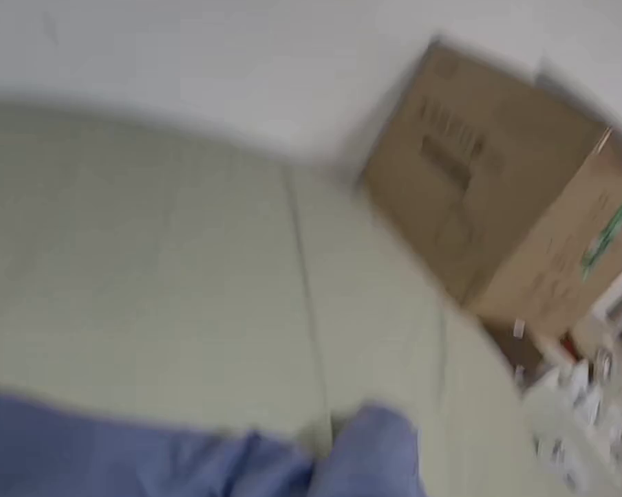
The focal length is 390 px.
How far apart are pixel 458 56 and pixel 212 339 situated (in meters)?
0.965

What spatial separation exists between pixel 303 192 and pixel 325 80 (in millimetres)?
349

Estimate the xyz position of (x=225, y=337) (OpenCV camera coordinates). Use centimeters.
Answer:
(-9.6, 9.7, 42.0)

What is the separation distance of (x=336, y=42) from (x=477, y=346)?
2.668 ft

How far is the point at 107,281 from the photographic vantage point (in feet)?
1.331

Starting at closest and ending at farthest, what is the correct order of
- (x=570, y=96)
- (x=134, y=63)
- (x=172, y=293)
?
(x=172, y=293) < (x=570, y=96) < (x=134, y=63)

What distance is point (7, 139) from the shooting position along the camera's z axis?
0.569 m

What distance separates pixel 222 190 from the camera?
731 mm

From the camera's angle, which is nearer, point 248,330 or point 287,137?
point 248,330

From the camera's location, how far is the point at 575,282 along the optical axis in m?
0.843

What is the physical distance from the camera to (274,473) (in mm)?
270

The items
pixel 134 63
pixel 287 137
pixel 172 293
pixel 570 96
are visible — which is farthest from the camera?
pixel 287 137

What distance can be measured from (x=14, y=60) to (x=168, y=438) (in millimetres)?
940

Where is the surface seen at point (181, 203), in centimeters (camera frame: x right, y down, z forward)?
(-21.0, -8.1, 62.4)

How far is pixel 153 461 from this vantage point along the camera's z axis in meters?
0.263

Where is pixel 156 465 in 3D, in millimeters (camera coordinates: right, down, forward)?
(-125, 169, 261)

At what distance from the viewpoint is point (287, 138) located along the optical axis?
1.088 metres

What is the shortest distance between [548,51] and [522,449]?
1282mm

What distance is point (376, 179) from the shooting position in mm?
1153

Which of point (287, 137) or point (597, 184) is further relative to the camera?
point (287, 137)

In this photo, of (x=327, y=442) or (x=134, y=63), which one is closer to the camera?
(x=327, y=442)

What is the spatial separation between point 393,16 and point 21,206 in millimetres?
974

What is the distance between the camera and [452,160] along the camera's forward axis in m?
0.906
